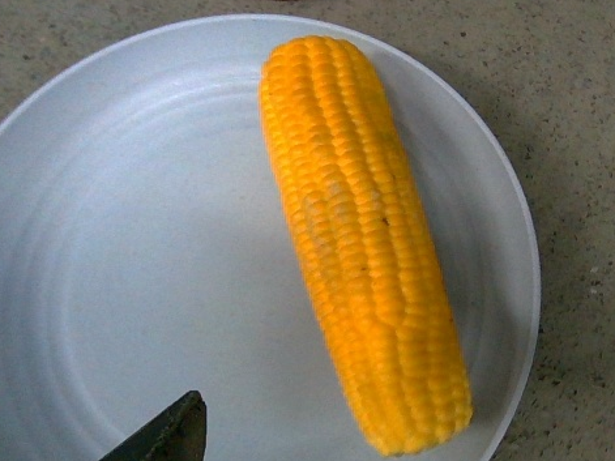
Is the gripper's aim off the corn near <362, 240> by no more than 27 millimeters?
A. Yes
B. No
A
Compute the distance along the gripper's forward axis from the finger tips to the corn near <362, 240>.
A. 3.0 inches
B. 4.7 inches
A
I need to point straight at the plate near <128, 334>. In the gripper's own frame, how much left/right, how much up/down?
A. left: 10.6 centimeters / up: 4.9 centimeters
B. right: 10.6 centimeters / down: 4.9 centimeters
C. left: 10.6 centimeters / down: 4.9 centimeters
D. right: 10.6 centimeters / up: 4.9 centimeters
C
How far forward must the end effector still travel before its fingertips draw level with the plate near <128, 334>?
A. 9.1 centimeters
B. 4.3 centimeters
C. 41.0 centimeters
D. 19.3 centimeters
A
